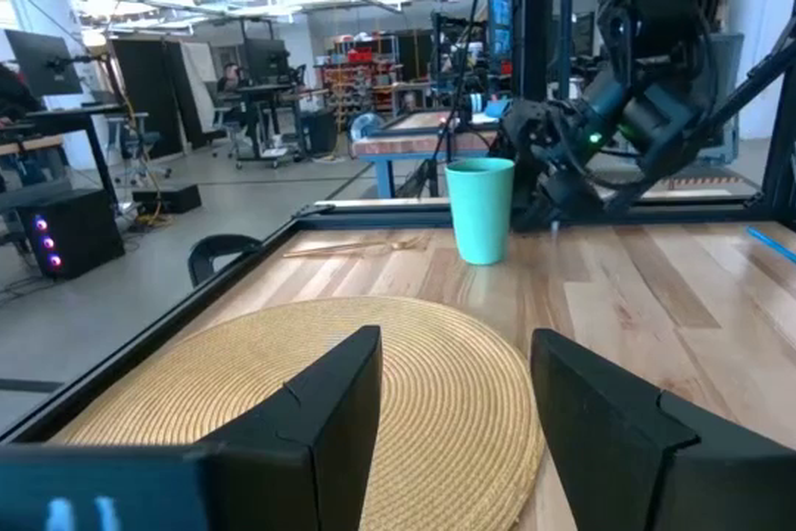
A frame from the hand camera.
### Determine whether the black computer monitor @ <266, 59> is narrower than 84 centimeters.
yep

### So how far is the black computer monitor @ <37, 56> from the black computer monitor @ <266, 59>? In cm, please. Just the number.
188.9

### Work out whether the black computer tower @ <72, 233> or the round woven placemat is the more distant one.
black computer tower

